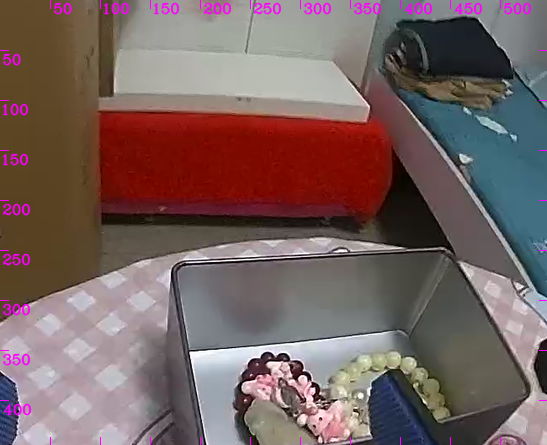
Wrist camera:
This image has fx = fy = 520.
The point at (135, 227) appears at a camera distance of 137 centimeters.
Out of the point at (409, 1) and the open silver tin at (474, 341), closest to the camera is the open silver tin at (474, 341).
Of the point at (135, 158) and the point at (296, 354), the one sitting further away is the point at (135, 158).
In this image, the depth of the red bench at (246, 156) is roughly 127 centimeters.
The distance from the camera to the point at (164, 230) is 139 centimeters.
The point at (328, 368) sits 27 centimeters from the camera.
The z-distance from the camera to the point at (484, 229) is 101 centimeters.
